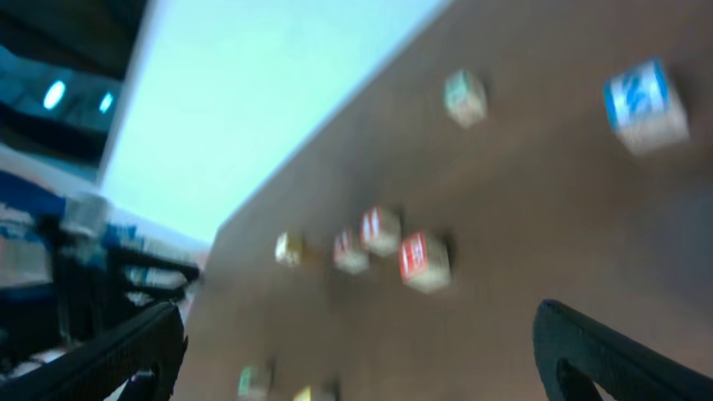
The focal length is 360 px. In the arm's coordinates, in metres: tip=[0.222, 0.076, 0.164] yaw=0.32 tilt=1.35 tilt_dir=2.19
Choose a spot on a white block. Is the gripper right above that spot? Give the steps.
White block: pixel (350, 255)
Where the gripper would land: below the picture
Gap right in the picture: about -0.187 m
Gap up in the picture: about 0.189 m
Picture right, in the arm's axes = (cos(yaw), sin(yaw)) = (cos(0.32), sin(0.32)) = (0.949, 0.315)
Picture up, in the arm's axes = (-sin(yaw), cos(yaw)) = (-0.315, 0.949)
Move = gap right * picture right + gap up * picture up = -0.187 * (0.949, 0.315) + 0.189 * (-0.315, 0.949) = (-0.237, 0.120) m
Goal = tip + move = (0.222, 0.076) + (-0.237, 0.120) = (-0.015, 0.196) m
Distance to move = sqrt((-0.237)^2 + 0.120^2) = 0.266 m
Lined up (within 0.02 m)? 0.266 >= 0.02, so no
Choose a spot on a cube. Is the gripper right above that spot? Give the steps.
Cube: pixel (644, 107)
Where the gripper would land: below the picture
Gap right in the picture: about 0.087 m
Gap up in the picture: about 0.142 m
Picture right, in the arm's axes = (cos(yaw), sin(yaw)) = (cos(0.32), sin(0.32)) = (0.949, 0.315)
Picture up, in the arm's axes = (-sin(yaw), cos(yaw)) = (-0.315, 0.949)
Move = gap right * picture right + gap up * picture up = 0.087 * (0.949, 0.315) + 0.142 * (-0.315, 0.949) = (0.038, 0.162) m
Goal = tip + move = (0.222, 0.076) + (0.038, 0.162) = (0.260, 0.238) m
Distance to move = sqrt(0.038^2 + 0.162^2) = 0.166 m
Lined up (within 0.02 m)? 0.166 >= 0.02, so no
